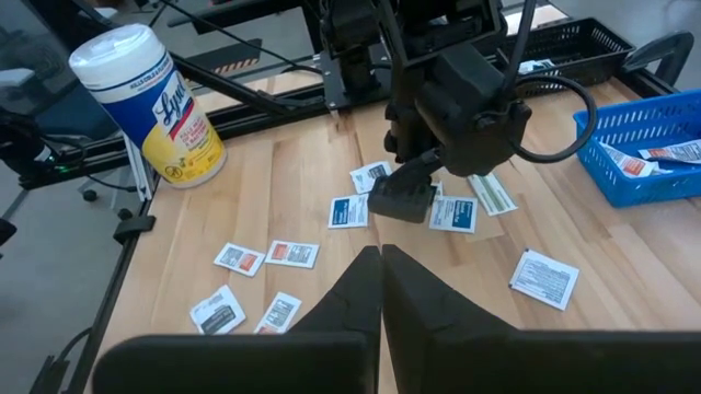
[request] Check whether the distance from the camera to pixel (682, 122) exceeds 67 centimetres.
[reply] no
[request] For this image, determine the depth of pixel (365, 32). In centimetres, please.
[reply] ~50.3 centimetres
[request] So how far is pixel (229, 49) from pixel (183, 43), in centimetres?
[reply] ~61.1 centimetres
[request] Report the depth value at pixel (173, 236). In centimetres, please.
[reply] ~48.6 centimetres
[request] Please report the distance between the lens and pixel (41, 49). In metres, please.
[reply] ~1.697 metres
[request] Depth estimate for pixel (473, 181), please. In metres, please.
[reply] ~0.439 metres
